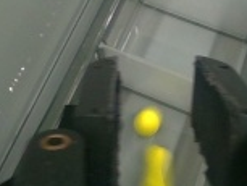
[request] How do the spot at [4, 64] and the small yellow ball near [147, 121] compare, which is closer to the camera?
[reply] small yellow ball near [147, 121]
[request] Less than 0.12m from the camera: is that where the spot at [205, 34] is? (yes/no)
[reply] No
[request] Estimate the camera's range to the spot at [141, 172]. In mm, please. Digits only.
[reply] 168
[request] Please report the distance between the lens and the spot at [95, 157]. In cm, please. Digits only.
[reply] 7.7
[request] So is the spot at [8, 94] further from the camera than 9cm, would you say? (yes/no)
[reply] Yes
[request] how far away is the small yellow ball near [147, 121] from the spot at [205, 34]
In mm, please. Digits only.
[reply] 65
